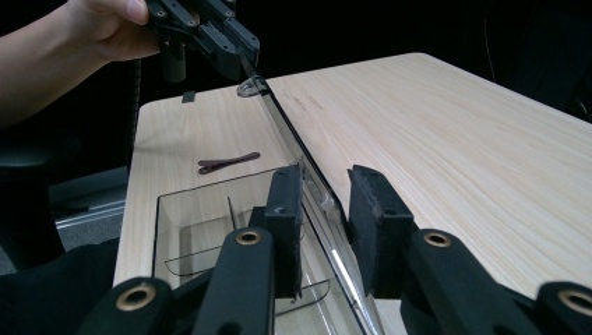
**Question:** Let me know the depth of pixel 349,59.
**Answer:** ~1085 mm

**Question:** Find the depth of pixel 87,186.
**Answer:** ~1146 mm

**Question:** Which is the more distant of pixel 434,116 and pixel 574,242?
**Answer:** pixel 434,116

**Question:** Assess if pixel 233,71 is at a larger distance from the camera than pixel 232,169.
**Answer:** no

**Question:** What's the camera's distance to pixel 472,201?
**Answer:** ~309 mm

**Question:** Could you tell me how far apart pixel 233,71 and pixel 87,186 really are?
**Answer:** ~1192 mm

